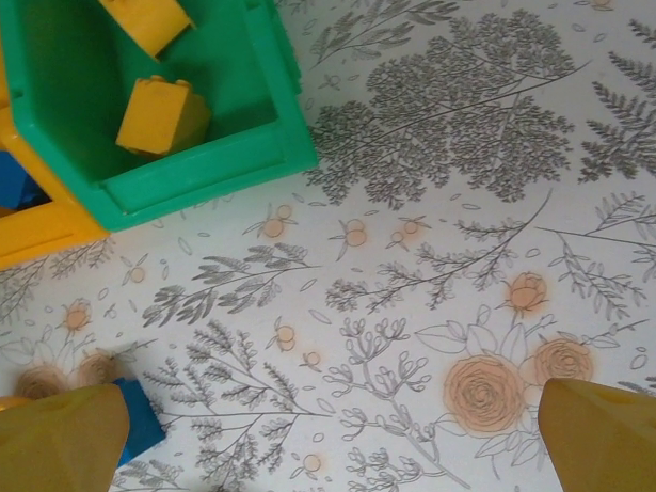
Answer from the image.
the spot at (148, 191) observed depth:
211mm
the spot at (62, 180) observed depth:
198mm
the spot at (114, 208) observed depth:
213mm
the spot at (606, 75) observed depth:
216mm
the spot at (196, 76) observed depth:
255mm
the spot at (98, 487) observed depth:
84mm
